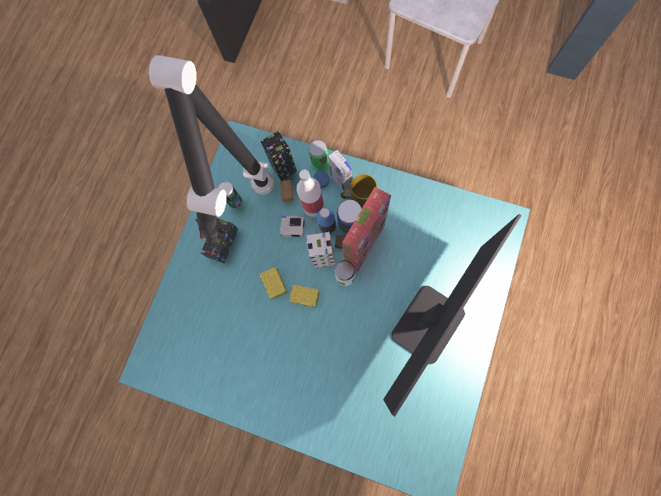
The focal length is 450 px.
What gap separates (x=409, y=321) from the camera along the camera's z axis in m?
1.504

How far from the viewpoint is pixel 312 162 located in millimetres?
1628

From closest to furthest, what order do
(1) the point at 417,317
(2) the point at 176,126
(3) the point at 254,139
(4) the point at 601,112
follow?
(2) the point at 176,126 < (1) the point at 417,317 < (3) the point at 254,139 < (4) the point at 601,112

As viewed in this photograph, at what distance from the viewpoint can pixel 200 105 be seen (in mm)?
980

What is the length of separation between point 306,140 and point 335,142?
0.158m

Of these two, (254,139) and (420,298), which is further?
(254,139)

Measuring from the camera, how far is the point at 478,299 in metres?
1.517

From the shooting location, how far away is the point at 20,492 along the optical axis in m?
2.134

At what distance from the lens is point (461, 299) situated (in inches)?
43.27

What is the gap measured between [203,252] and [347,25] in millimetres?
1770

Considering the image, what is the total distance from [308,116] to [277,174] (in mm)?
953

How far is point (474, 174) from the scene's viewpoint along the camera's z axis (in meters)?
2.363

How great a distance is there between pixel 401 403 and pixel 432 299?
56.9 cm

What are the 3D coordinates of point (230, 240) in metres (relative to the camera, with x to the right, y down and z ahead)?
(-0.350, -0.024, 1.577)

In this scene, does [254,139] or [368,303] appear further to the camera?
[254,139]

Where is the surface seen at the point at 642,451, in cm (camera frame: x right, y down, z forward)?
(139.4, 91.0, 202.3)

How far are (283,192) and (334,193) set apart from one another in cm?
18.1

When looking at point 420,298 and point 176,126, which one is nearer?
point 176,126

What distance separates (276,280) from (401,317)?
0.440 metres

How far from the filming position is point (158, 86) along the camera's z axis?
87.7cm

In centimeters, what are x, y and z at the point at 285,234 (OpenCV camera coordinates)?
(-15.7, -4.7, 157.6)

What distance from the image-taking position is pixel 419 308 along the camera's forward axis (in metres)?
1.512

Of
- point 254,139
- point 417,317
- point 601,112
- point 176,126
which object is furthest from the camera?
point 601,112
